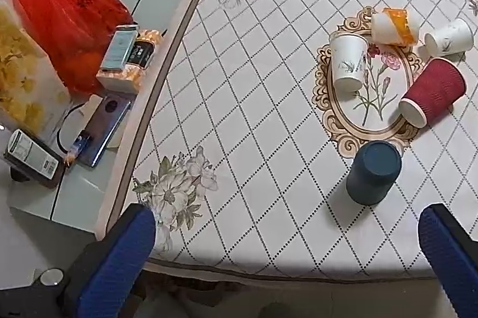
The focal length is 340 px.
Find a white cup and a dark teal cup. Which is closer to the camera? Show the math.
White cup: at (347, 62), depth ≈ 56.5 cm
Dark teal cup: at (374, 173), depth ≈ 41.0 cm
Comparison: 41.0 < 56.5
Closer to the camera: dark teal cup
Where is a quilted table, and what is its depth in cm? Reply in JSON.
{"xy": [261, 121], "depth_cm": 58.0}
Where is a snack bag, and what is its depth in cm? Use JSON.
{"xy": [3, 66], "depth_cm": 43.7}
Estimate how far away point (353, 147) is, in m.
0.544
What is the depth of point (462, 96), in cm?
58.0
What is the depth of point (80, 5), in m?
0.574
